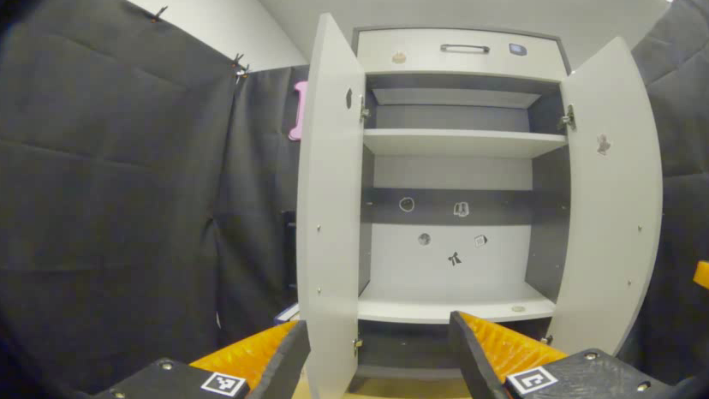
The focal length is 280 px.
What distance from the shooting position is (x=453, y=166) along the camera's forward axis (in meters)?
0.73

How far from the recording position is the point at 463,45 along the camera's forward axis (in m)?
0.51

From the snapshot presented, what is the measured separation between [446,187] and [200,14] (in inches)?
86.22

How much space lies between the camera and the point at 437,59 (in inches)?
20.80

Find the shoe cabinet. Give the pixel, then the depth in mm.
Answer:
(459, 172), 729 mm

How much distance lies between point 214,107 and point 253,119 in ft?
0.80

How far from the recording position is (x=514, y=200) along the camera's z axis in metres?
0.70

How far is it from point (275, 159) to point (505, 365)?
0.99 metres

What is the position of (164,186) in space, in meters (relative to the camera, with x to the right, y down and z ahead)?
(-0.805, -0.050, 0.956)

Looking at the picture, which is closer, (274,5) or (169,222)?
(169,222)

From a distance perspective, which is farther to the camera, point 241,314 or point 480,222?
point 241,314

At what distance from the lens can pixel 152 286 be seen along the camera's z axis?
2.716 feet

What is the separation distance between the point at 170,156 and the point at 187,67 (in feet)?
1.77

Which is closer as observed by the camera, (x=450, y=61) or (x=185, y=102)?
(x=450, y=61)

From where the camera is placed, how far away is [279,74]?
3.360 feet

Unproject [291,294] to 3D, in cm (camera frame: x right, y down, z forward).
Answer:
(-24.2, 41.1, 96.4)

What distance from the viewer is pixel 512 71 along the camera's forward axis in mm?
499

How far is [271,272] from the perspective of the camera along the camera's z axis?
97.3 centimetres
